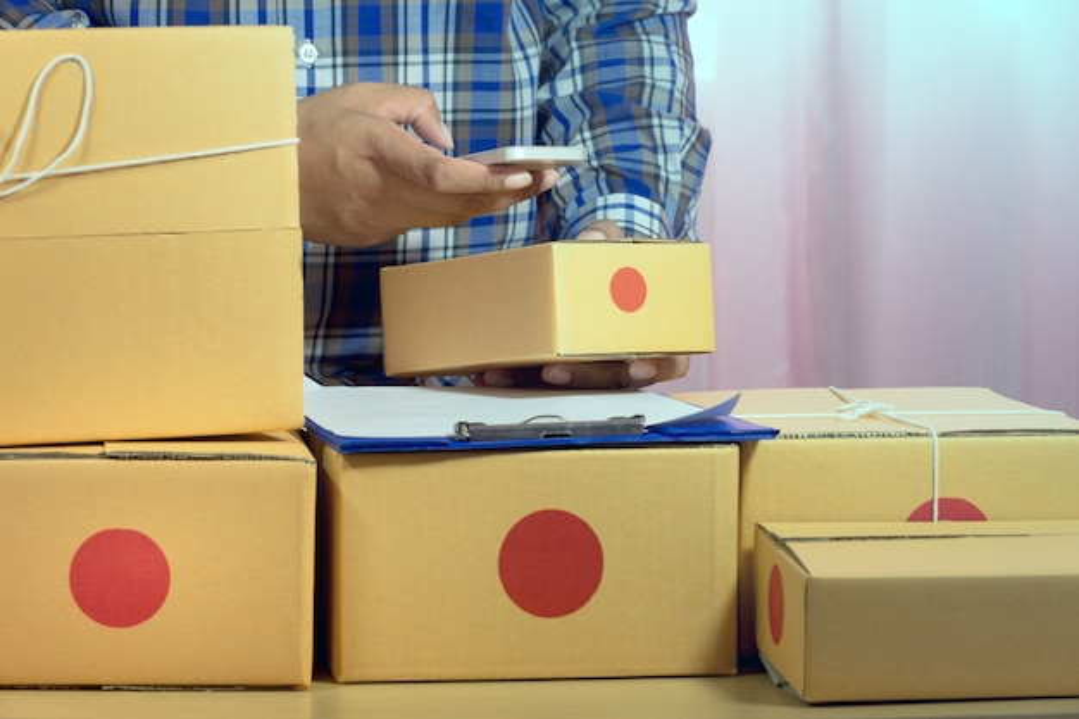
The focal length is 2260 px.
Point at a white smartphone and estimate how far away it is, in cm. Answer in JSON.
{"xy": [531, 156], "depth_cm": 134.3}
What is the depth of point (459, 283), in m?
1.378
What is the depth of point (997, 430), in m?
1.244
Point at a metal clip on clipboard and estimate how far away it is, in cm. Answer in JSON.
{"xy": [550, 428], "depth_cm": 118.3}
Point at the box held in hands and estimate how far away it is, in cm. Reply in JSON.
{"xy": [547, 306], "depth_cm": 129.6}
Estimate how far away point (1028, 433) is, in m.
1.244
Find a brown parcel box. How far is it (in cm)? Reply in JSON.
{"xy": [530, 564], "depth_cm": 118.6}
